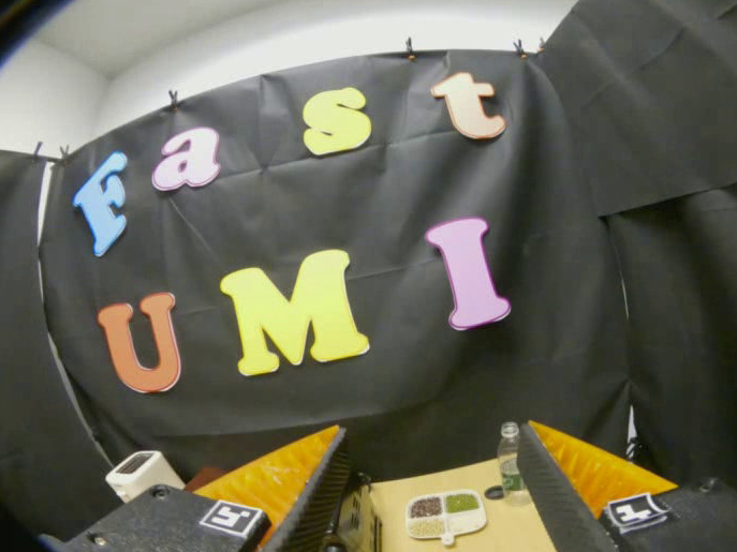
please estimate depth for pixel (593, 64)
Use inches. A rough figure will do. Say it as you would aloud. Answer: twenty-eight inches
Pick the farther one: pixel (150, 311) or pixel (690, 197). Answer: pixel (150, 311)
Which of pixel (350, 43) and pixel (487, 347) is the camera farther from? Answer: pixel (350, 43)
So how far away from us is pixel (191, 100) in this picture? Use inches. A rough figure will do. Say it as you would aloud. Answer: thirty-nine inches
